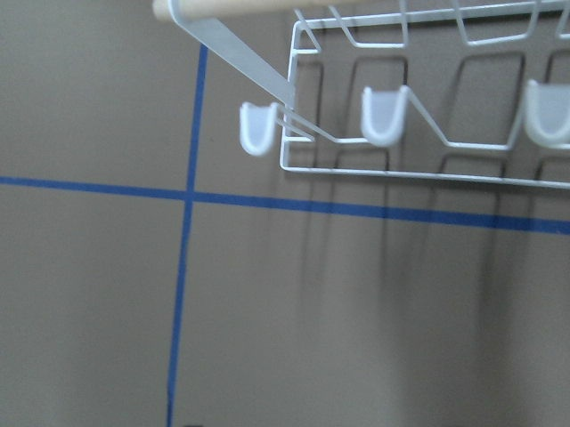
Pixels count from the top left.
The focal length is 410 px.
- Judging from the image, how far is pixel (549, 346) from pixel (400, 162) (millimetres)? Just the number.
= 172
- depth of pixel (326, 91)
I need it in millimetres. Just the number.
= 362
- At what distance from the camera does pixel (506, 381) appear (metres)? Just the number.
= 0.302
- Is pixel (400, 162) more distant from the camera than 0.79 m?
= No
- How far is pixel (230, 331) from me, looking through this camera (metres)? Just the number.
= 0.391
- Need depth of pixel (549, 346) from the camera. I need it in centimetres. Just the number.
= 29.2
